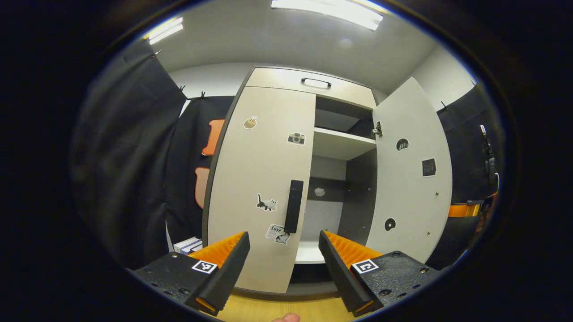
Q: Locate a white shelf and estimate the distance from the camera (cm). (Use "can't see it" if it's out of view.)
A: (339, 141), 46.1cm
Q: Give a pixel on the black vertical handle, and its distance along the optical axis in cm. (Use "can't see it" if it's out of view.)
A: (294, 205), 31.8cm
